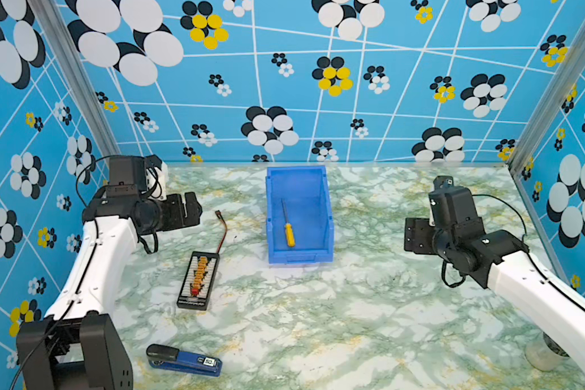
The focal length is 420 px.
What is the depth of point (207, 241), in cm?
105.9
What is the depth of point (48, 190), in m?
0.94
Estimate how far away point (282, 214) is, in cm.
110.2
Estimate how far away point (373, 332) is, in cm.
90.6
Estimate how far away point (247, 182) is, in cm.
118.8
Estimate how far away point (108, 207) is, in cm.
61.1
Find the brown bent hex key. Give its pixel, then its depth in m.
(217, 212), 1.115 m
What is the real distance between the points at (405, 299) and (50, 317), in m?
0.73
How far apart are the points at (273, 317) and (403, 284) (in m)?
0.32
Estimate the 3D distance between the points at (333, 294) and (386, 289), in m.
0.12
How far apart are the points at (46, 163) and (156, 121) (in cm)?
32.3
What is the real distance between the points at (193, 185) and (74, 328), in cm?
74.5
